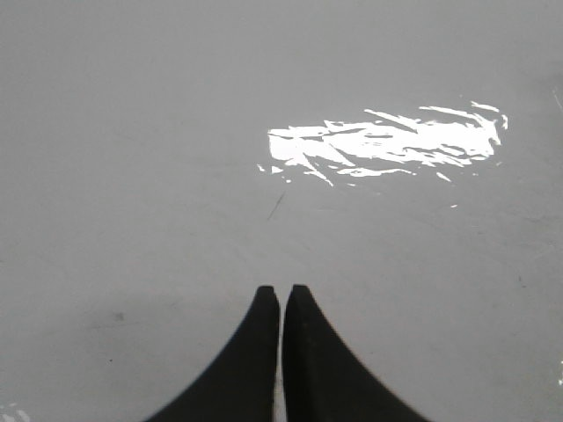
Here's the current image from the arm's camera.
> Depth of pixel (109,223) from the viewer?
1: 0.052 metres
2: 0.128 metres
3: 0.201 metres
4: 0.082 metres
3
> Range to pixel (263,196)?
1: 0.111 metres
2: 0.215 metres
2
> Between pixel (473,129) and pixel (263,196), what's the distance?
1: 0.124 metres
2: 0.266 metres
1
